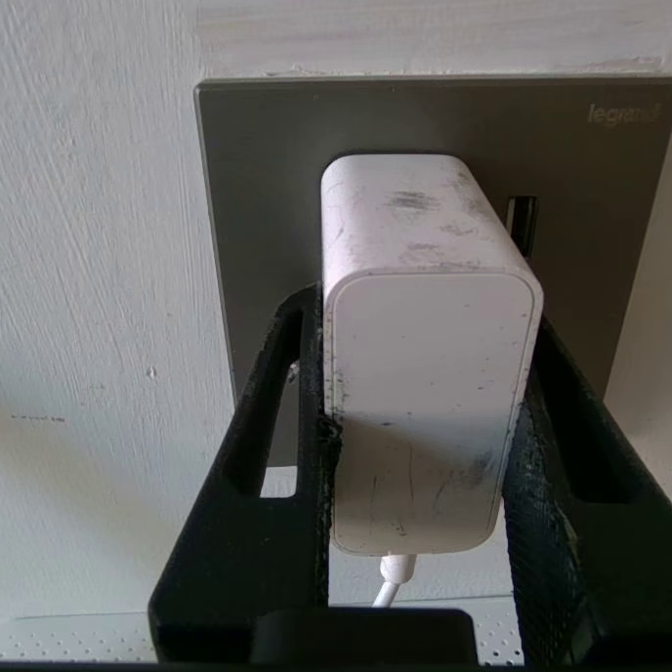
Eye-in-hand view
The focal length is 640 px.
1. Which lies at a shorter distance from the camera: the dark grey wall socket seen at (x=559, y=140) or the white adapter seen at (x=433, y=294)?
The white adapter.
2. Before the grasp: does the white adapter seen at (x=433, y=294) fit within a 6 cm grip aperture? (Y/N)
Y.
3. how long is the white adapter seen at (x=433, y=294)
Approximately 73 mm.
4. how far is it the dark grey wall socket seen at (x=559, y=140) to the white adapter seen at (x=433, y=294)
Approximately 52 mm.
